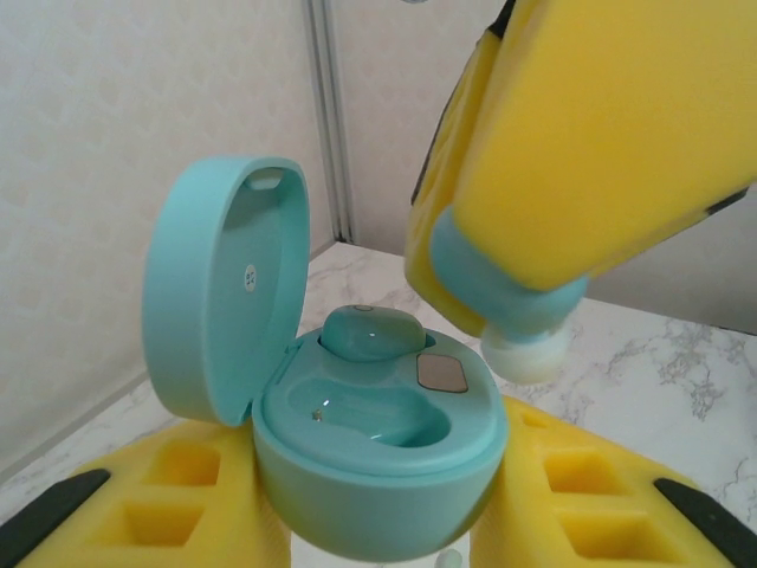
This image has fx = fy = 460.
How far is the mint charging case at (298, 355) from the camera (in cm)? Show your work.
Physical size: about 5.7 cm
Edge pixels: (162, 212), (464, 531)
Apparent size = sqrt((464 - 162)^2 + (531 - 212)^2) = 439 px
Depth = focal length * physical size / apparent size = 460 * 5.7 / 439 = 6.0 cm
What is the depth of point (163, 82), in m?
0.558
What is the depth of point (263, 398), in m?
0.072
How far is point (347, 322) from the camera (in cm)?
9.1
